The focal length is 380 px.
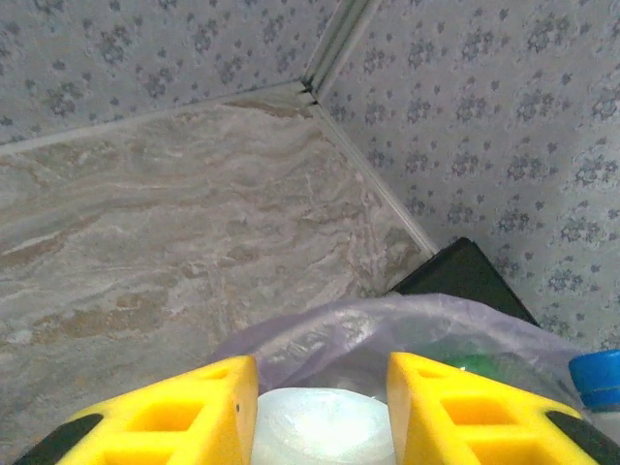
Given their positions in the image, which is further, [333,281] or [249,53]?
[249,53]

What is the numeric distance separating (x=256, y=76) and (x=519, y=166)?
430 mm

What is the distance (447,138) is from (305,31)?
28.3cm

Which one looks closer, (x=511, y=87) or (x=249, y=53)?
(x=511, y=87)

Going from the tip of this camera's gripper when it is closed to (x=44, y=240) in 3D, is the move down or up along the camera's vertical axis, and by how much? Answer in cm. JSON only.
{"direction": "up", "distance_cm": 2.7}

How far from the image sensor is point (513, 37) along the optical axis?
486mm

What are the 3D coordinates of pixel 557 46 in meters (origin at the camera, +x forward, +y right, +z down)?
(0.459, 0.296, -0.228)

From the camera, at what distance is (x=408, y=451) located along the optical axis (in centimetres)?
7.2

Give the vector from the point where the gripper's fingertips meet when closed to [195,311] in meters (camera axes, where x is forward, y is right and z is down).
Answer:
(0.319, -0.131, 0.050)

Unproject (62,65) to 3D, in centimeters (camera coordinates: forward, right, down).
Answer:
(39.4, -26.4, -17.6)

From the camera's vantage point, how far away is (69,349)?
0.346 meters

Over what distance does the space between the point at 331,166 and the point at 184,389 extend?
0.560 metres

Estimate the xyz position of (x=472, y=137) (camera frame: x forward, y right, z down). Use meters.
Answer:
(0.577, 0.240, -0.146)

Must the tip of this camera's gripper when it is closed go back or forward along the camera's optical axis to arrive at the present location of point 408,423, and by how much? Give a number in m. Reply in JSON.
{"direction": "back", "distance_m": 0.021}

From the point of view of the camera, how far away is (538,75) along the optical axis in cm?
48.5

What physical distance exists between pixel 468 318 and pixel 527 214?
0.470m

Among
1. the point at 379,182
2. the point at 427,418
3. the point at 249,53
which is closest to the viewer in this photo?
the point at 427,418

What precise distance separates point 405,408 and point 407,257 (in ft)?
1.737

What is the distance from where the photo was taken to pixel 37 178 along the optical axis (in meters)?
0.406

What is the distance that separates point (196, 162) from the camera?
0.505m

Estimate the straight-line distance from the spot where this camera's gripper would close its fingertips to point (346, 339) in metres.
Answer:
0.057

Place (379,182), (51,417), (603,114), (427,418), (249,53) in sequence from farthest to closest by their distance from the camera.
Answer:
(379,182)
(249,53)
(603,114)
(51,417)
(427,418)

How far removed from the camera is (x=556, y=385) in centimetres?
17.8

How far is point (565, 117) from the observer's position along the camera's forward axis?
1.586 ft

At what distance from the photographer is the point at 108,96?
0.463 meters

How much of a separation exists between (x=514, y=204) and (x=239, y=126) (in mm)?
431

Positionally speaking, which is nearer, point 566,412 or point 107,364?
point 566,412
